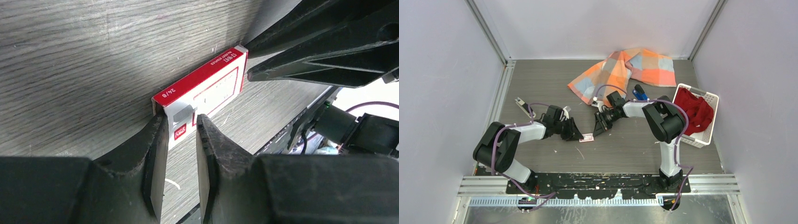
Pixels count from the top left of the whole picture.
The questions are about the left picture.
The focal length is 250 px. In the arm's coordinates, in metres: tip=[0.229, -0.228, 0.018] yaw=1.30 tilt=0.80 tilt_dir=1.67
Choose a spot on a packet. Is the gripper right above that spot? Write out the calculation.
Packet: pixel (211, 84)
Going straight down, the gripper lands at: (179, 117)
Error right in the picture ≈ 0.021 m
Error up in the picture ≈ 0.016 m
Picture right, in the arm's axes = (cos(yaw), sin(yaw)) = (cos(1.30), sin(1.30)) = (0.267, 0.964)
Picture up, in the arm's axes = (-sin(yaw), cos(yaw)) = (-0.964, 0.267)
Move = error right × picture right + error up × picture up = 0.021 × (0.267, 0.964) + 0.016 × (-0.964, 0.267) = (-0.010, 0.025) m
Target = tip + move = (0.229, -0.228) + (-0.010, 0.025) = (0.219, -0.203) m
Length of the move = √((-0.010)² + 0.025²) = 0.027 m
Lined up (within 0.02 m)? 0.027 ≥ 0.02, so no
